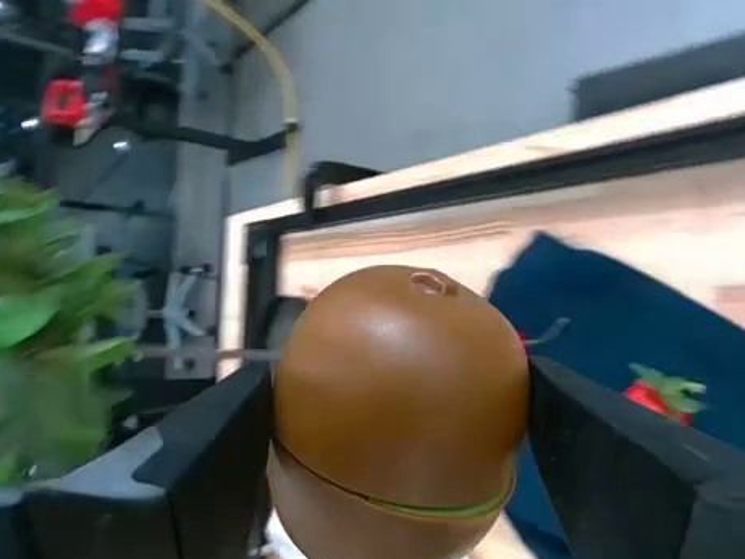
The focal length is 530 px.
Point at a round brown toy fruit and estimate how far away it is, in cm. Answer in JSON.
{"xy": [399, 393], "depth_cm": 9.1}
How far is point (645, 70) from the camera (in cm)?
33.7
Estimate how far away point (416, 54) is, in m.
1.77
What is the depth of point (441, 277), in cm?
10.7
